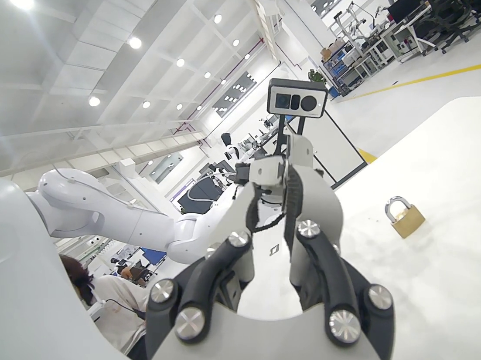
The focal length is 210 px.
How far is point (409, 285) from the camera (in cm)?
25.4
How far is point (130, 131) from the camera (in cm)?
504.9
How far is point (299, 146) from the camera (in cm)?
16.7
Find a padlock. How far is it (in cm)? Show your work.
Position in the image: (407, 222)
Edge pixels: (391, 224), (413, 205)
Apparent size = sqrt((413 - 391)**2 + (224 - 205)**2) = 29 px
Physical size ~ 4.3 cm
Distance = focal length * physical size / apparent size = 210 * 4.3 / 29 = 31.1 cm
